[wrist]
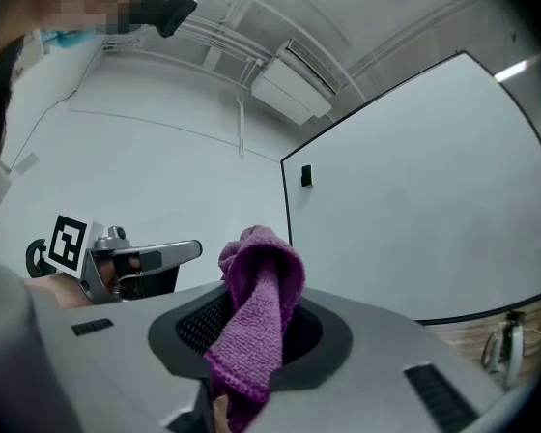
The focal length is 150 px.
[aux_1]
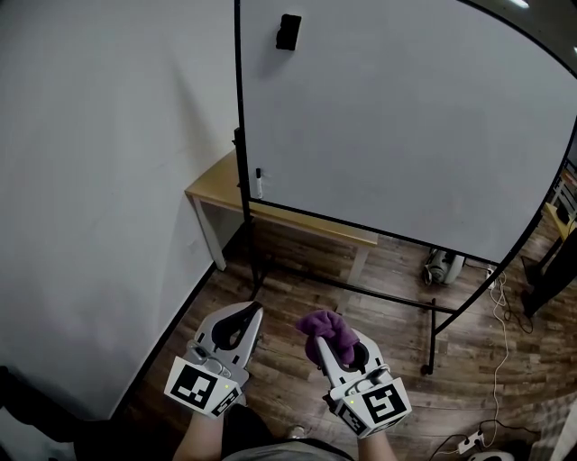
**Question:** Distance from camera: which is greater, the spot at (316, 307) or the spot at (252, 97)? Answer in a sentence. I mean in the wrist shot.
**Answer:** The spot at (252, 97) lies farther out.

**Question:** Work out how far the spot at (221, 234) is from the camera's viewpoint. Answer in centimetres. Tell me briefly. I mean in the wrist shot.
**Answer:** Approximately 99.7 cm.

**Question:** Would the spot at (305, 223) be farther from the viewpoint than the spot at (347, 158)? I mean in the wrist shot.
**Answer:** yes

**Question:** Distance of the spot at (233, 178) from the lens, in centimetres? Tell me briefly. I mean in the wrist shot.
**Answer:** 117.7 cm.

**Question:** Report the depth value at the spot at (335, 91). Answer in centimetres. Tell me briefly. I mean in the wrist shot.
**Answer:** About 137.2 cm.

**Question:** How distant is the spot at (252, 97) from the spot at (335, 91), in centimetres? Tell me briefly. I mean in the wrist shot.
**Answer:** 107.0 cm

